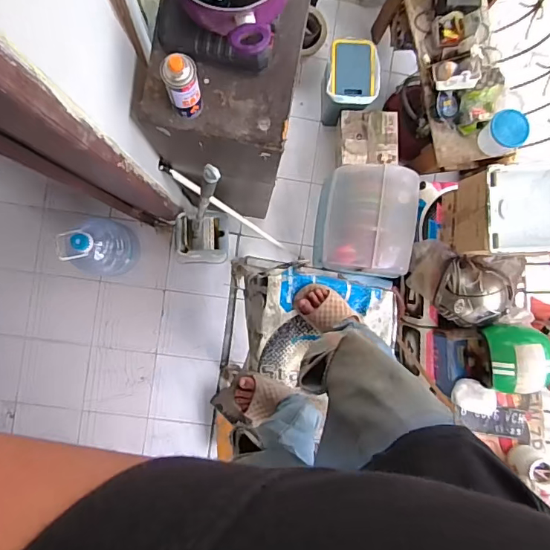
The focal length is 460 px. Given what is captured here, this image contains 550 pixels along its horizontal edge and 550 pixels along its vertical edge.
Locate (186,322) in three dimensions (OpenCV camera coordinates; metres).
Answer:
(-0.397, 0.216, 2.076)

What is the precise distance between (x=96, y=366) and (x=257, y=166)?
1.133m

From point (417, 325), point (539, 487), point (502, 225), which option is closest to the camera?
point (502, 225)

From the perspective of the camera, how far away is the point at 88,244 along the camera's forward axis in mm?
1657

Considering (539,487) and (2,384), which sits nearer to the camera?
(539,487)

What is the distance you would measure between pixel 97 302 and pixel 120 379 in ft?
1.183

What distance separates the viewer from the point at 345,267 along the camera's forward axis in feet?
6.255

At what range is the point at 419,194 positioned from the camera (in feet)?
5.968

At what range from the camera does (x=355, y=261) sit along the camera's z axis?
1.859 metres

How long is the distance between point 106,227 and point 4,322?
2.273 feet

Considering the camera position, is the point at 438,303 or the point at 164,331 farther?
the point at 164,331

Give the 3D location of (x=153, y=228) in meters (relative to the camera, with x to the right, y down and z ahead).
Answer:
(-0.537, -0.205, 2.037)

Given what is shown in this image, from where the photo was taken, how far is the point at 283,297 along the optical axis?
1.192m

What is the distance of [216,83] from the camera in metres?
1.050

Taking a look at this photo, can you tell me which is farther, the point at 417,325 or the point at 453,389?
the point at 417,325

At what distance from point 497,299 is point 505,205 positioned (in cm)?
36.4

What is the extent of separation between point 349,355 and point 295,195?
60.36 inches

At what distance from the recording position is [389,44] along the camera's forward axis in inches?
83.23

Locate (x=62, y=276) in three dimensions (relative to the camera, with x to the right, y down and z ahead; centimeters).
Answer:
(-95.2, 0.5, 205.9)

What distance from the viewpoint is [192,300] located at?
2.071m

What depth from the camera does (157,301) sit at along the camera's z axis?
6.804 feet

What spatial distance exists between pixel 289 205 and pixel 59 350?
1.234 meters

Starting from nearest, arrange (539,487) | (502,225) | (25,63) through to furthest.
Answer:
1. (25,63)
2. (502,225)
3. (539,487)
